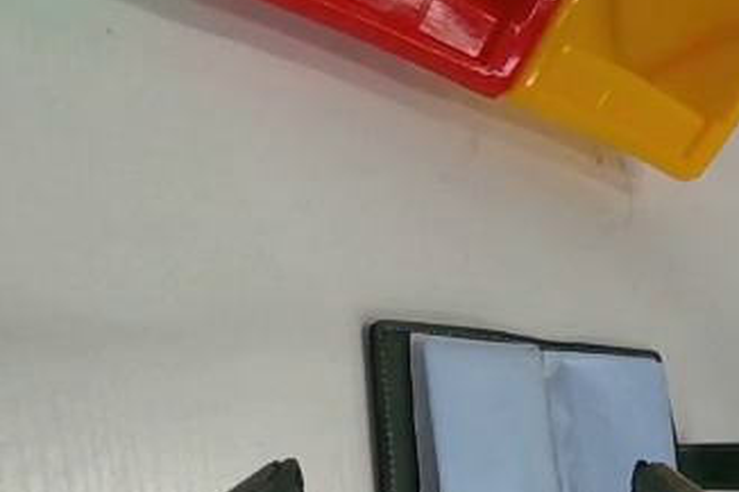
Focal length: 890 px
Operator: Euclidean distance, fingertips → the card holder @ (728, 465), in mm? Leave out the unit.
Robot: 257
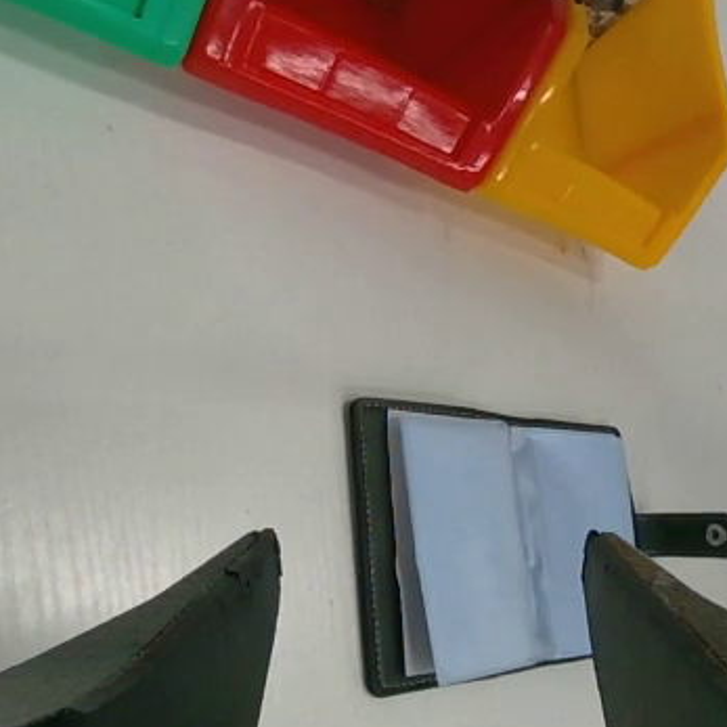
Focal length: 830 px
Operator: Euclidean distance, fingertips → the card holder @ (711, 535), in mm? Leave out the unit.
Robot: 255
